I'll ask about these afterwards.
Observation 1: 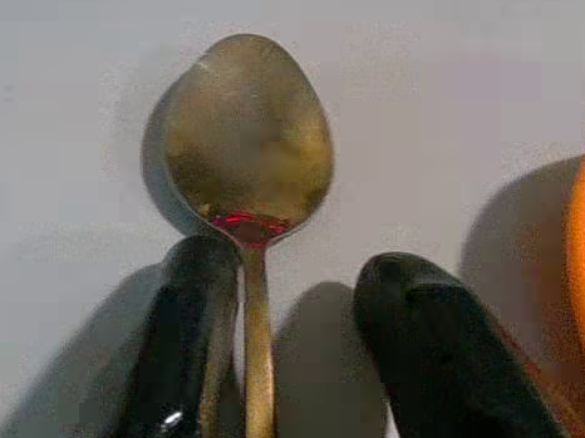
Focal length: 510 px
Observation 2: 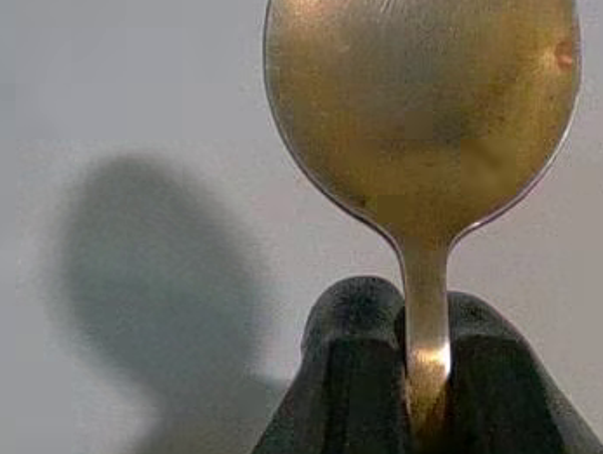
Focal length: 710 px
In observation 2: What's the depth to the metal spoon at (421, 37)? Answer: 101 millimeters.
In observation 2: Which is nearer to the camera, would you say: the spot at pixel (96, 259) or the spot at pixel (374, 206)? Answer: The spot at pixel (374, 206).
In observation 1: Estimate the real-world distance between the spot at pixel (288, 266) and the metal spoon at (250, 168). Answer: 24 millimeters.
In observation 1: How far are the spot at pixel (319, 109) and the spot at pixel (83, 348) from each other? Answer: 74 millimeters.
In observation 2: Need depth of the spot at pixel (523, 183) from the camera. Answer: 98 millimeters.
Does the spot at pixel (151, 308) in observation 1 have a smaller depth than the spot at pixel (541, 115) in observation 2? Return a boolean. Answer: True
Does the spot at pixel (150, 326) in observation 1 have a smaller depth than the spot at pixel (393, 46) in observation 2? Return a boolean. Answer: True
